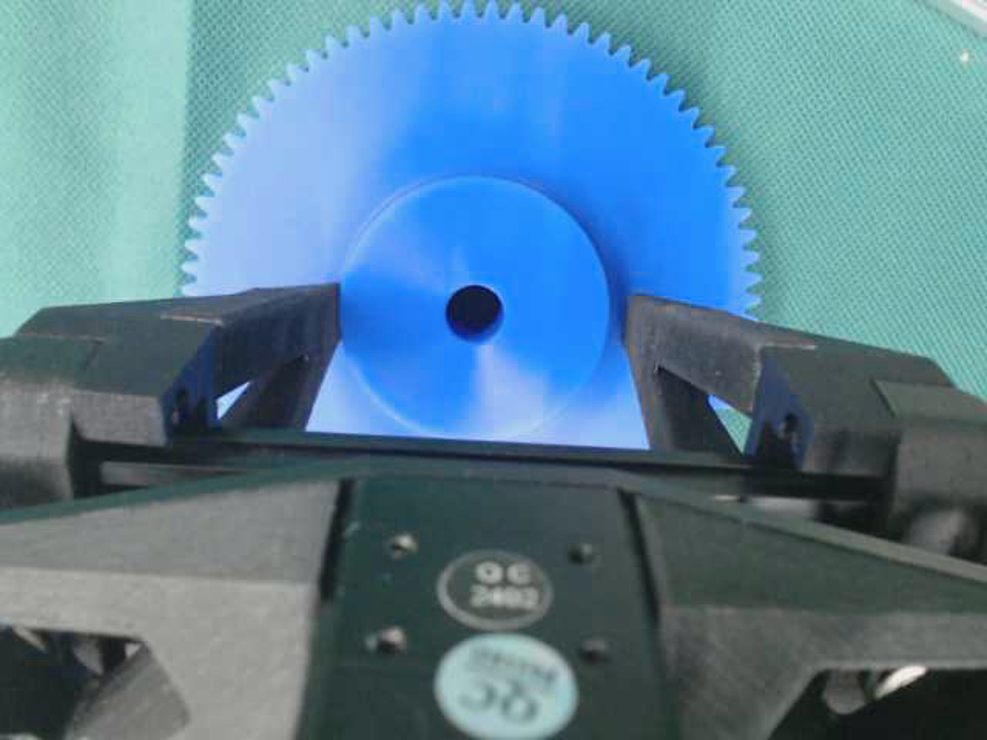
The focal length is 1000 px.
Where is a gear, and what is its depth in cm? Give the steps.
Pixel: (491, 178)
Edge pixels: (199, 205), (752, 234)
Apparent size = √((752 − 199)² + (234 − 205)²) = 554 px
Real size ≈ 10.9 cm
Depth = focal length × real size / apparent size = 1000 × 10.9 / 554 = 19.7 cm
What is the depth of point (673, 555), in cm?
9.2
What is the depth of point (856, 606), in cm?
8.7
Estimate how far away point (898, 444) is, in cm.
11.6
